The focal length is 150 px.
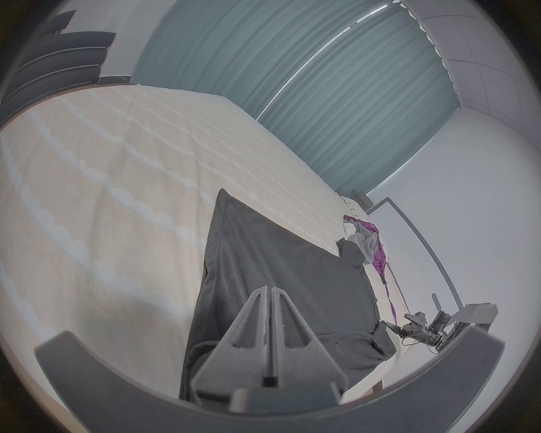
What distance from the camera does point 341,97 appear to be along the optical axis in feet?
3.749

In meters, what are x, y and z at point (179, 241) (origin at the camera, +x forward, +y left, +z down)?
(0.144, 0.098, 0.027)

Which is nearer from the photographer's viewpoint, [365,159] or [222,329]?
[222,329]

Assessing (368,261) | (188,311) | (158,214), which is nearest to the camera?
(188,311)

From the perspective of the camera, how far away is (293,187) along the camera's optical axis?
53.6 centimetres

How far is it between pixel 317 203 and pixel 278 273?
1.615 feet

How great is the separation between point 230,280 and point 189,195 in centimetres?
12.7

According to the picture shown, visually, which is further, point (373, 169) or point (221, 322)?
point (373, 169)

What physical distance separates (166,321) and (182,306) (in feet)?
0.065

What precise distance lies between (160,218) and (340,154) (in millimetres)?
1842

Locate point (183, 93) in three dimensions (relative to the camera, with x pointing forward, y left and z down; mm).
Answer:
(460, 374, -536)

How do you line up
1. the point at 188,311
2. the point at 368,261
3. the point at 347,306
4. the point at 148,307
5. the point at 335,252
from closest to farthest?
1. the point at 148,307
2. the point at 188,311
3. the point at 347,306
4. the point at 335,252
5. the point at 368,261

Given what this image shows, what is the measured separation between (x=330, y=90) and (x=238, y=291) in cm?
176.7

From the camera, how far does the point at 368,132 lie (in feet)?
4.374

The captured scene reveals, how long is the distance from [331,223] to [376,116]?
1.569 metres

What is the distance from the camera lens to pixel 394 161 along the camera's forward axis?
4.914ft

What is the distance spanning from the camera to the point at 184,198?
0.594 feet

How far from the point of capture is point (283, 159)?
746mm

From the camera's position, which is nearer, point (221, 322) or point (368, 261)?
point (221, 322)

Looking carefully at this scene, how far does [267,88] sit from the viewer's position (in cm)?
114.4

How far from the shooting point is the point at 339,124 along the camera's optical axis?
132.3 centimetres

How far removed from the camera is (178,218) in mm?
158

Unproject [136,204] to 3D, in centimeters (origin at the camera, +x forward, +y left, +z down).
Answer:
(12.6, 14.7, -1.3)
